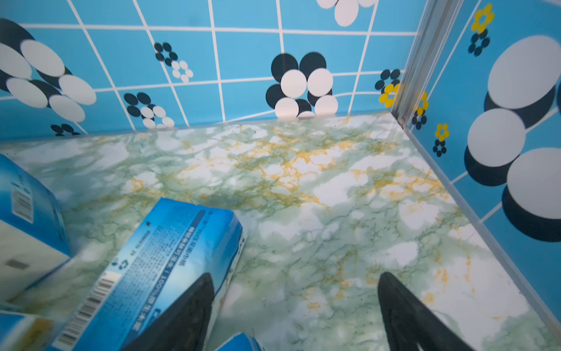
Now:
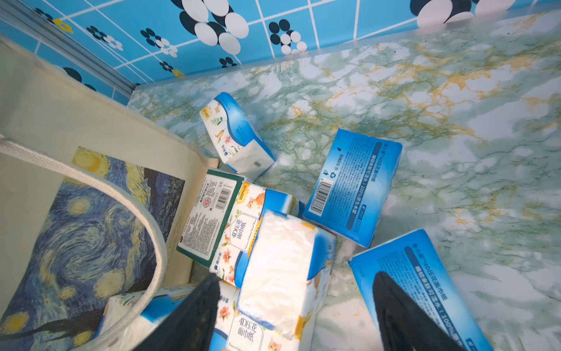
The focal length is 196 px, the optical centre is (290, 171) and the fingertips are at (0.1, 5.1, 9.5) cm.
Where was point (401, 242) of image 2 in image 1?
out of view
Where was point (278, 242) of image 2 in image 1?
out of view
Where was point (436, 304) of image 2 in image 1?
out of view
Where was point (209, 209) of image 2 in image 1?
out of view
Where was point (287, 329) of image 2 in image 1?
out of view
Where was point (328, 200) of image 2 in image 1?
[98, 313]
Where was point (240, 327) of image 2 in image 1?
out of view
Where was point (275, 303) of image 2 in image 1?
out of view
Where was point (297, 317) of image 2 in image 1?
out of view
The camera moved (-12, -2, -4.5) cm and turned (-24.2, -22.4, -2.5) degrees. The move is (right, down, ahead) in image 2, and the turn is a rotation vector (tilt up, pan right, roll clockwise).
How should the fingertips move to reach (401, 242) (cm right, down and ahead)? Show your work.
Match in image 1: out of view, so can't triangulate
Depth ≈ 21.7 cm
Right of the camera ≈ 12.1 cm
Down from the camera ≈ 7.3 cm
From the fingertips = (right, down, depth) − fingertips = (12.1, 7.3, 21.7) − (0.1, 5.1, 9.5) = (12.0, 2.2, 12.2) cm
If I closed now, would that point be between the fingertips? no
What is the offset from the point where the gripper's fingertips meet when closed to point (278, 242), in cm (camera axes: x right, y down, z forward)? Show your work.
Match in image 1: out of view, so can't triangulate
Depth ≈ 19.4 cm
Right of the camera ≈ -1.2 cm
Down from the camera ≈ 6.6 cm
From the fingertips = (right, down, depth) − fingertips = (-1.2, 6.6, 19.4) − (0.1, 5.1, 9.5) = (-1.3, 1.5, 9.9) cm
If I closed now, would that point be between the fingertips? no
